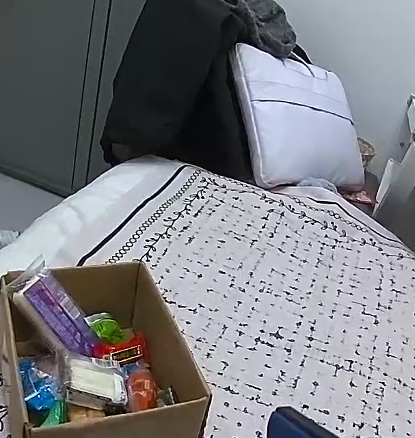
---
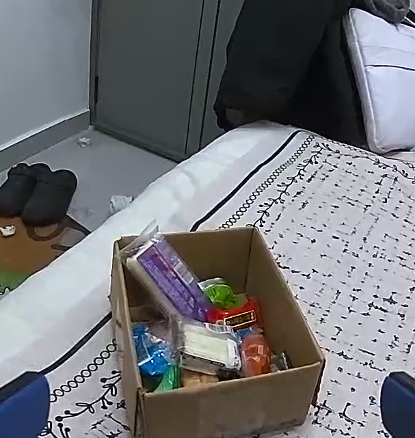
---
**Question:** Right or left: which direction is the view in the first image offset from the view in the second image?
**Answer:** right

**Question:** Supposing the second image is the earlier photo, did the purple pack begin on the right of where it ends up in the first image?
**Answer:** yes

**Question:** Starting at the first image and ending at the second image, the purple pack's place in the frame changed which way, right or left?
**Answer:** right

